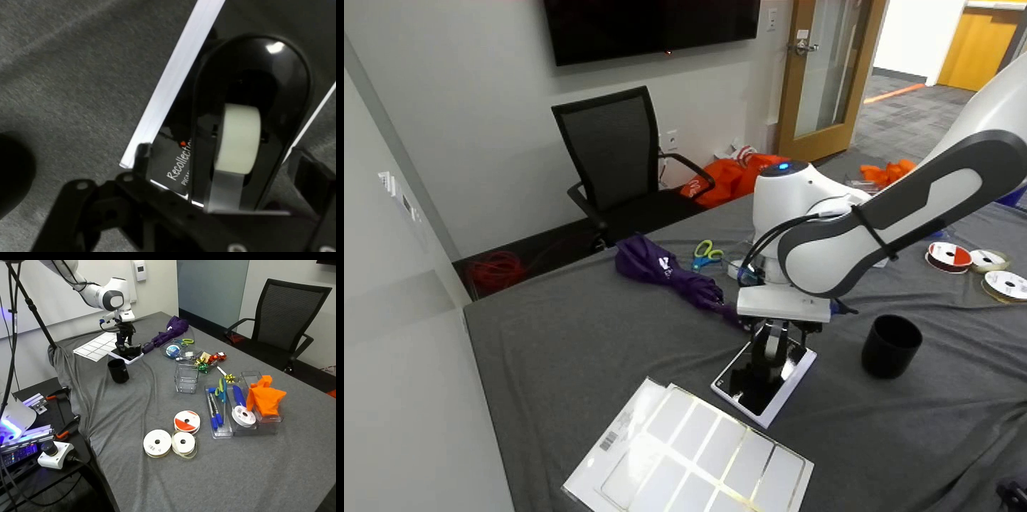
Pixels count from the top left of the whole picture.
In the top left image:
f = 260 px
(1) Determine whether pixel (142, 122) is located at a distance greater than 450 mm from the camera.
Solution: No.
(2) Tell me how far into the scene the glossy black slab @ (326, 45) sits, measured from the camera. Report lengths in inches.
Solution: Depth: 7.4 in.
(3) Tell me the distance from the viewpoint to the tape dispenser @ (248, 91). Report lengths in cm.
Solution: Maybe 14.7 cm.
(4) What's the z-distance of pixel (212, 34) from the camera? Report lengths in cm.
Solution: 19.1 cm, roughly.
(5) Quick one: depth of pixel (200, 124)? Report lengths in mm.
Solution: It's about 168 mm away.
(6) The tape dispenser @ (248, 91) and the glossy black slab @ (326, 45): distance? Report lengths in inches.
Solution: They're about 3.6 in apart.
